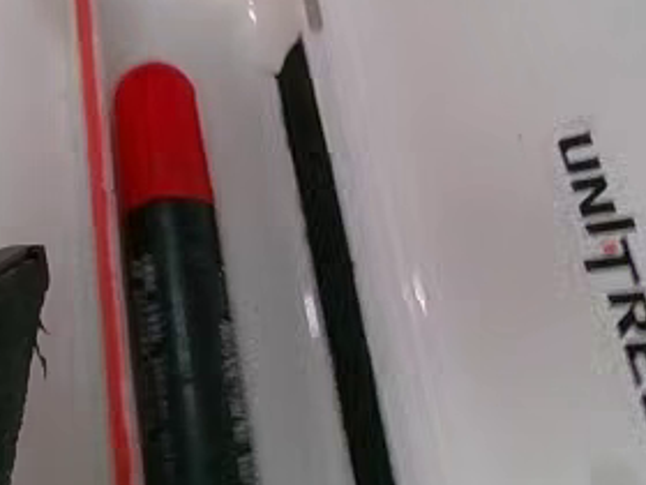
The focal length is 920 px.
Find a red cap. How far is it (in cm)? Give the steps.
Location: (160, 137)
Edges: (117, 139), (199, 130)
Apparent span = √((199 − 117)² + (139 − 130)²) = 82 px
Physical span ≈ 1.6 cm
Distance = focal length × physical span ÷ apparent span = 920 × 1.6 ÷ 82 = 18.0 cm
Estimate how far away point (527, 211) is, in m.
0.162
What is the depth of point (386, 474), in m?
0.165
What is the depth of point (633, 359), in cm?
14.4
